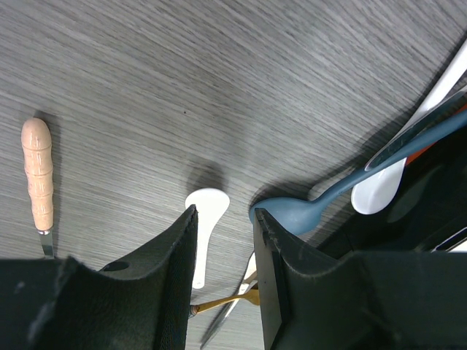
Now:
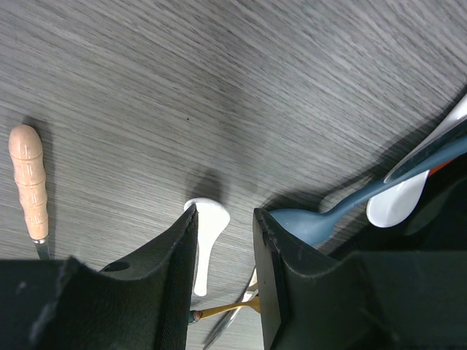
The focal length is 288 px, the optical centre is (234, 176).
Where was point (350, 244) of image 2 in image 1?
[339, 234]
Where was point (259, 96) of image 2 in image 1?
[249, 91]
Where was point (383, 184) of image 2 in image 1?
[364, 172]
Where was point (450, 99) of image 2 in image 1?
[420, 93]
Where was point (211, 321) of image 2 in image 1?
[208, 317]
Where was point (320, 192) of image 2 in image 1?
[308, 182]
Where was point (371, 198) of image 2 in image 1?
[354, 186]
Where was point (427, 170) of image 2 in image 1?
[405, 159]
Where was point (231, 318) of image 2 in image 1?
[228, 313]
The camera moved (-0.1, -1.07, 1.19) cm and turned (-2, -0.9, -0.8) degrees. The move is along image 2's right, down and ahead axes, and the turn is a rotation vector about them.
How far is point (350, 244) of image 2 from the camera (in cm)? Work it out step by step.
In image 1: (339, 234)
Lens distortion: small
Corrected for the turn = (339, 234) rotated by (2, 0.9, 0.8) degrees = (343, 225)
Disparity in y = 225 − 244 = -19 px
Pixels from centre = 225 − 176 = 49 px
Depth = (focal length × move down − pixels from centre × move ahead) / disparity = (288 × (-1.07) − 49 × 1.19) / (-19) = (-308.16 − 58.31) / (-19) = -366.47 / (-19) = 19.3 cm
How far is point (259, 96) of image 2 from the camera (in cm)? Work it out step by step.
In image 1: (249, 91)
Lens distortion: small
Corrected for the turn = (249, 91) rotated by (2, 0.9, 0.8) degrees = (255, 80)
Disparity in y = 80 − 96 = -16 px
Pixels from centre = 80 − 176 = -96 px
Depth = (focal length × move down − pixels from centre × move ahead) / disparity = (288 × (-1.07) − (-96) × 1.19) / (-16) = (-308.16 − (-114.24)) / (-16) = -193.92 / (-16) = 12.1 cm
